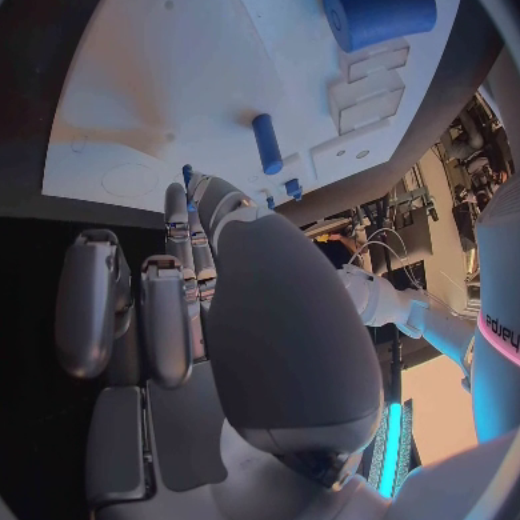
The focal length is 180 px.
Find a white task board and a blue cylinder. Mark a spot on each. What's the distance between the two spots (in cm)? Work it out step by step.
White task board: at (228, 59), depth ≈ 8.6 cm
Blue cylinder: at (263, 131), depth ≈ 12.5 cm
Offset in the image plane ≈ 3.3 cm
Depth offset = 12.5 - 8.6 = 3.9 cm
Distance = √(offset in the image plane² + depth offset²) = √(3.3² + 3.9²) = 5.1 cm
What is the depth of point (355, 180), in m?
0.358
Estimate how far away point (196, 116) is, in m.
0.124
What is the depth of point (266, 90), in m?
0.114
